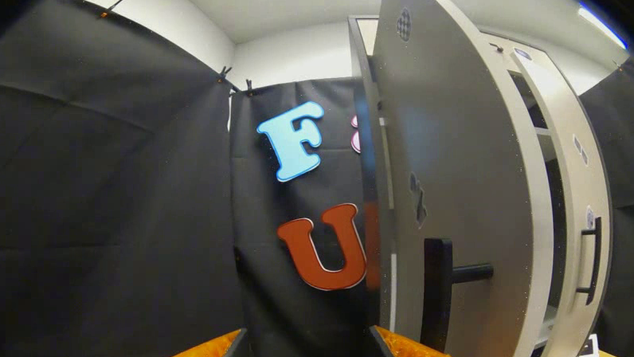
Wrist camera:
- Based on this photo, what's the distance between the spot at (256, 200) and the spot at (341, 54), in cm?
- 121.4 cm
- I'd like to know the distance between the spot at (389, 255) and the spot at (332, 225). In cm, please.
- 61.0 cm
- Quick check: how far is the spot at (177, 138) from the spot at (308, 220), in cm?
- 56.4 cm
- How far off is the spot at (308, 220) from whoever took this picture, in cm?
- 93.7 cm
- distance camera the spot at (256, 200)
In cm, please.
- 96.3 cm
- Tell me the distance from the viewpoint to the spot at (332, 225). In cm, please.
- 91.4 cm
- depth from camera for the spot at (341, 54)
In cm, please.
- 149.7 cm
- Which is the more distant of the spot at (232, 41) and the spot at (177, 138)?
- The spot at (232, 41)
